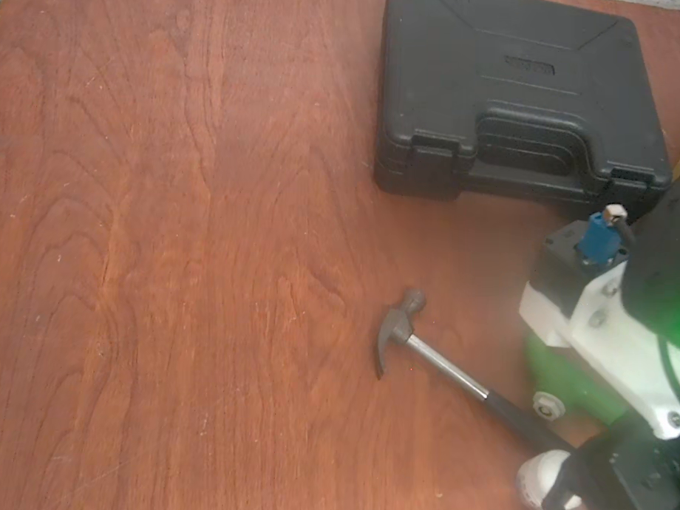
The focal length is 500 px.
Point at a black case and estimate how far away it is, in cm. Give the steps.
Location: (515, 88)
Edges: (382, 80), (654, 109)
Span in pixels = sqrt((654 - 382)**2 + (109 - 80)**2) = 274 px
Actual span ~ 22.0 cm
Distance = focal length * actual span / span in pixels = 500 * 22.0 / 274 = 40.1 cm
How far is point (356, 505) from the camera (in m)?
0.313
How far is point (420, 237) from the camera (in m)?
0.398
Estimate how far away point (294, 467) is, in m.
0.317
